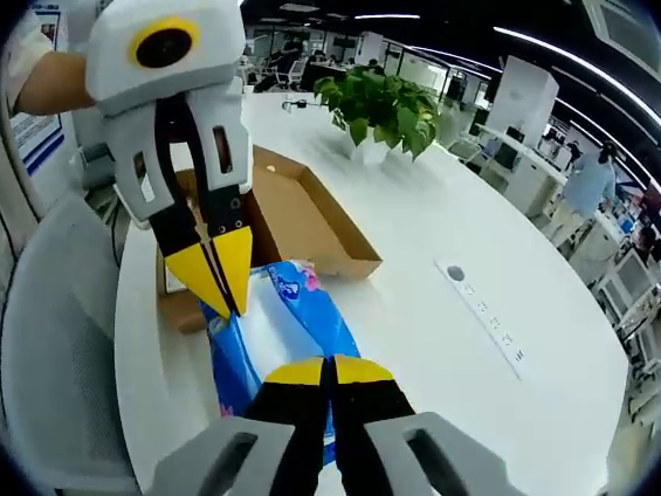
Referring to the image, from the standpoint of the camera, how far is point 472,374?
0.289 meters

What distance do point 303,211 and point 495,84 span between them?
240.00 inches

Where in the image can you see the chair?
(47, 359)

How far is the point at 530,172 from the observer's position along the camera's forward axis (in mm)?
2045

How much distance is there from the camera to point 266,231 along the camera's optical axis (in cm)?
32.6

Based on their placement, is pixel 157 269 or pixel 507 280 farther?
pixel 507 280

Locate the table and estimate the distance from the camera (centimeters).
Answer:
(445,359), 30.6 centimeters

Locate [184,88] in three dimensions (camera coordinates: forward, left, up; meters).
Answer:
(0.086, 0.071, 0.078)

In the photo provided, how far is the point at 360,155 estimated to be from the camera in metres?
0.691

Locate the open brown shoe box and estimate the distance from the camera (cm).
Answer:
(304, 219), 40.7 cm

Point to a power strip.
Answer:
(484, 316)

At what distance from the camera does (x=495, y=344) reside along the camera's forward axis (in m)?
0.329

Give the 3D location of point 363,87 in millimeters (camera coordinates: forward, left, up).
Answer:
(512, -81, 397)

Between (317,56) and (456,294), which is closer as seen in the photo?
(456,294)

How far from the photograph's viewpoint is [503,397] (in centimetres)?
25.9

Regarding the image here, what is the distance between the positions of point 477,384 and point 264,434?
1.190 feet

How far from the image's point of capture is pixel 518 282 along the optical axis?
448 millimetres

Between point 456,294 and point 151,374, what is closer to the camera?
point 151,374

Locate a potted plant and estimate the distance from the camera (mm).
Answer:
(387, 107), 542 mm

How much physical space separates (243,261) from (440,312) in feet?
1.139

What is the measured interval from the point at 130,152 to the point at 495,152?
4.964 m

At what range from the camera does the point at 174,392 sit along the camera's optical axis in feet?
0.710
